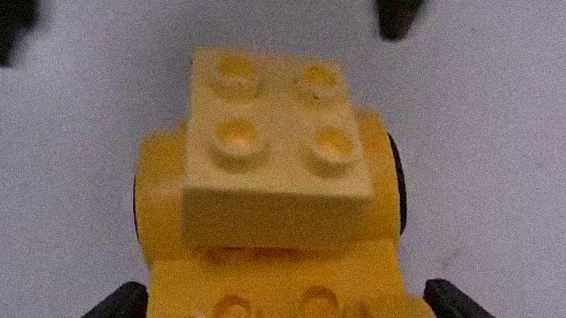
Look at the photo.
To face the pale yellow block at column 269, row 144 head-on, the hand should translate 0.004 m to the left and 0.039 m up.
